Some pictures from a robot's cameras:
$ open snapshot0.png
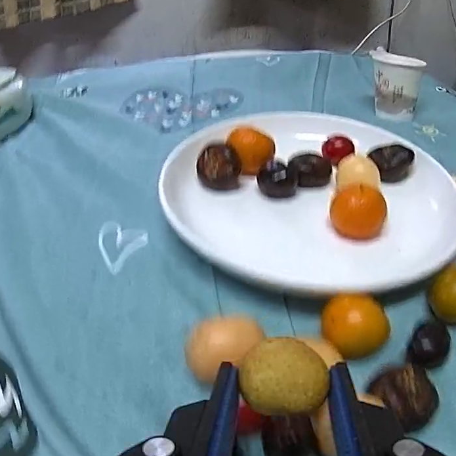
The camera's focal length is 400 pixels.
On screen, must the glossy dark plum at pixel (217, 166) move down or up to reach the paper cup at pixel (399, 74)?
Up
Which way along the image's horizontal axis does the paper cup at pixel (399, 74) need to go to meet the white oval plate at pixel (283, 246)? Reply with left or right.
Left
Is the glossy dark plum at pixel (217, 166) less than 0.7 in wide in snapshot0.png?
No
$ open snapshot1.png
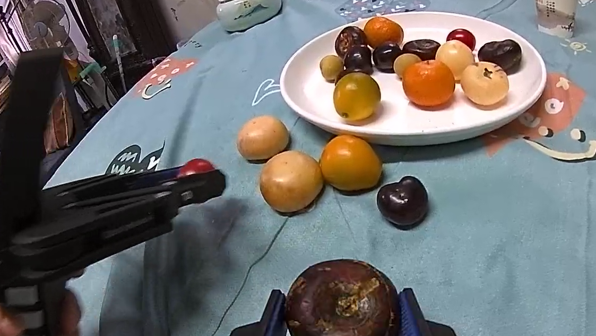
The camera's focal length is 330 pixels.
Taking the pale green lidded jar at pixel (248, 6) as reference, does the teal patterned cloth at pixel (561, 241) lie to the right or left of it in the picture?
Right
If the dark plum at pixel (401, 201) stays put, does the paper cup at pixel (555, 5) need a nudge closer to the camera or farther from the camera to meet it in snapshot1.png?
Closer
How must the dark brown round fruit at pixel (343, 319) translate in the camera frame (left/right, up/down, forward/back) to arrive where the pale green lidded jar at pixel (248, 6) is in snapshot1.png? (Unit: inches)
Left: 7.3 in, up: 17.3 in, forward: 16.4 in
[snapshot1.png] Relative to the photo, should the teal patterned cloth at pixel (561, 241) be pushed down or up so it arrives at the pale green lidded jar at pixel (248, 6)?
Up
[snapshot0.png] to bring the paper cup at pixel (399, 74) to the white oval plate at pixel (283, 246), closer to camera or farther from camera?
Closer
